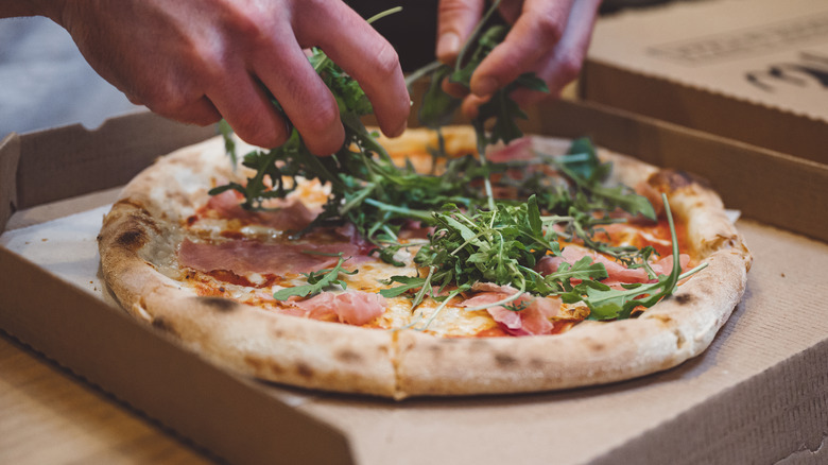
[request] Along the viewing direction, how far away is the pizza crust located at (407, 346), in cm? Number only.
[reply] 50.4
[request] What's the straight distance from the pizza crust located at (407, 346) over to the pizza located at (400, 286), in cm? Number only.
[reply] 7.4
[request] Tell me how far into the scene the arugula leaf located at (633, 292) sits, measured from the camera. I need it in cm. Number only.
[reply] 54.6
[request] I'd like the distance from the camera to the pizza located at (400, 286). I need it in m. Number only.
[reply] 0.575
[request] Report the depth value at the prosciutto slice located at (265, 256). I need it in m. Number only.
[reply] 0.612
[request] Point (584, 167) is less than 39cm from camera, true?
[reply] No
